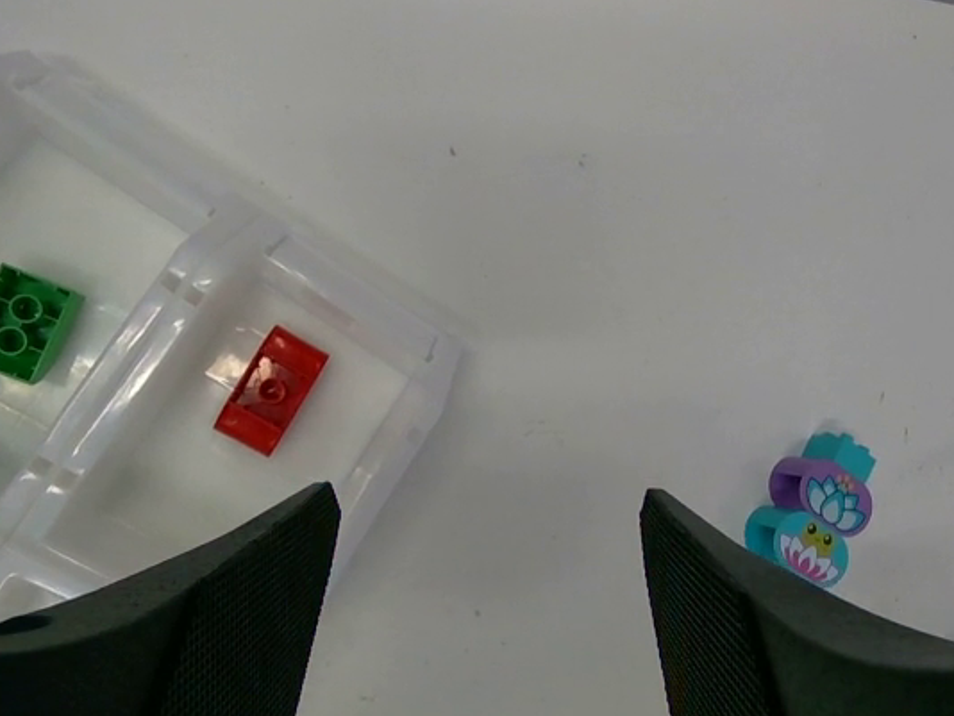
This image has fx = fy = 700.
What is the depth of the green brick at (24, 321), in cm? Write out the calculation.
Physical size ≈ 4.8 cm
Endpoints: (2, 374), (43, 278)
Size in the image = √((43 - 2)² + (374 - 278)²) = 104 px
Distance from the camera = focal length × physical size / size in the image = 700 × 4.8 / 104 = 32.3 cm
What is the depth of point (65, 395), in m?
0.34
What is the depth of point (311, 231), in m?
0.38
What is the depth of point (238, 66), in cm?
36.7
